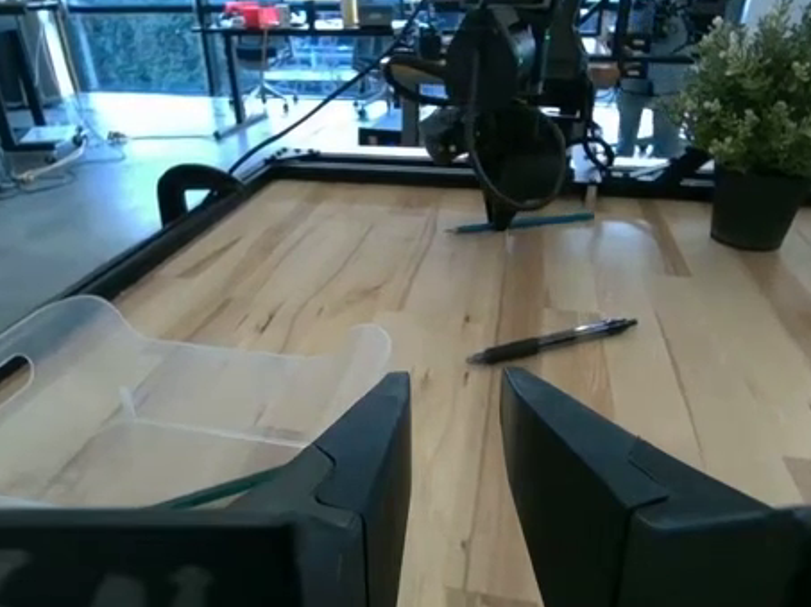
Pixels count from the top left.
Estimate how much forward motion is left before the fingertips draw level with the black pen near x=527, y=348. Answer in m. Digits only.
0.279
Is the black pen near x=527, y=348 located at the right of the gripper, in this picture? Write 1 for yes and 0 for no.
1
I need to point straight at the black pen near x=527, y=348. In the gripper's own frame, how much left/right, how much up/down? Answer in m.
right: 0.080; down: 0.122
